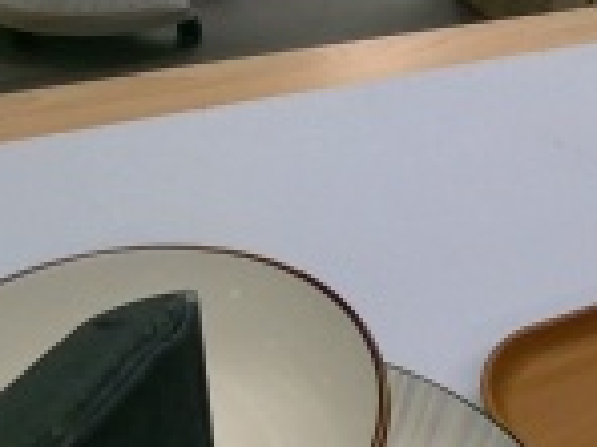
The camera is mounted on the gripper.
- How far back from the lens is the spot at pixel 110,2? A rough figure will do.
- Approximately 1808 millimeters
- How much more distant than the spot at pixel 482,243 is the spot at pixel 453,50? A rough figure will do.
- Approximately 183 millimeters
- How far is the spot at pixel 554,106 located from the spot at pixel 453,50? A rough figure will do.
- Approximately 104 millimeters
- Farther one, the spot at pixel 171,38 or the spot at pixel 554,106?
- The spot at pixel 171,38
